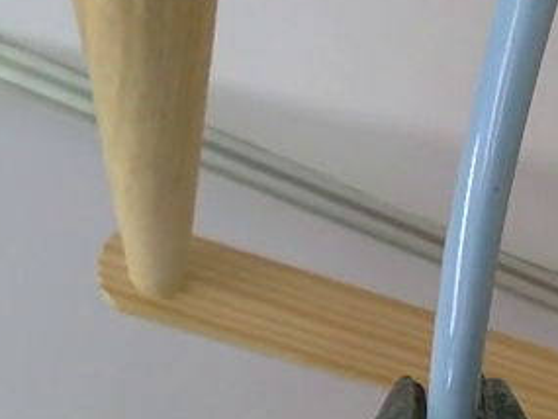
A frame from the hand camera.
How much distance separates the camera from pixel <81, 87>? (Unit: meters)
0.830 m
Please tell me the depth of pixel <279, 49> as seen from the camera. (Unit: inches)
26.4 in
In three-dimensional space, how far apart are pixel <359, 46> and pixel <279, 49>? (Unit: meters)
0.075 m
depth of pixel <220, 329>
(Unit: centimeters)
44.2 cm
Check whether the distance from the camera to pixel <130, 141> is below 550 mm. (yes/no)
yes
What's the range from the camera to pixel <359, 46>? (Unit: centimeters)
62.1 cm
